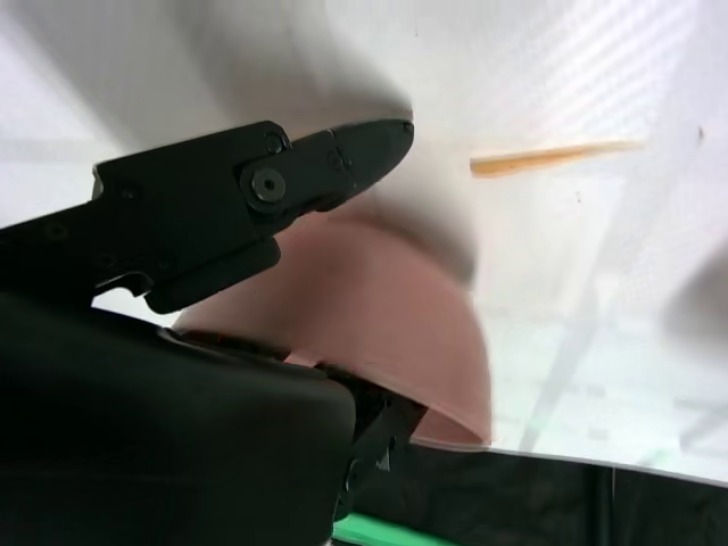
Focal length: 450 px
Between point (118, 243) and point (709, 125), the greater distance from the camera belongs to point (709, 125).
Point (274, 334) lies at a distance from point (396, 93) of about 7.3 centimeters.
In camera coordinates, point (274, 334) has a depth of 11.1 centimeters.
